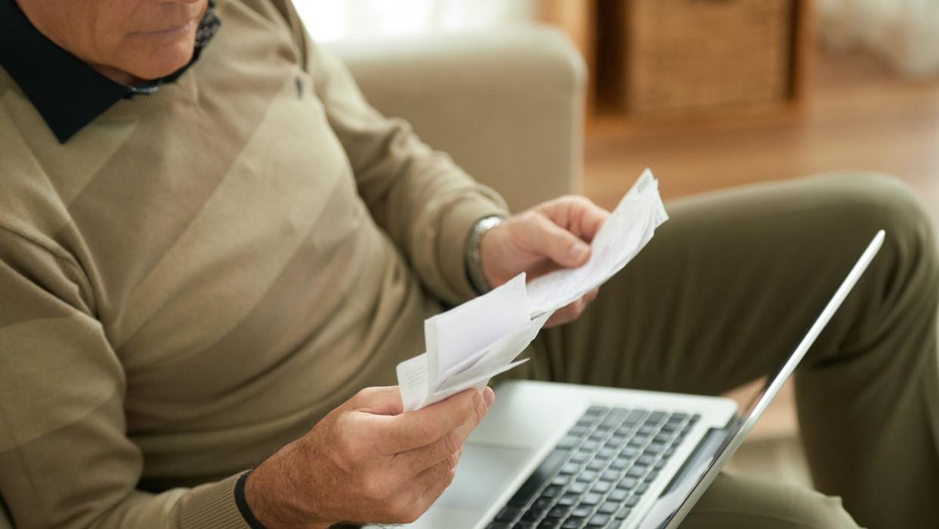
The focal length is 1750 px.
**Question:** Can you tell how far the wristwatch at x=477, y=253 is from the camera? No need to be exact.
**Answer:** 139 centimetres

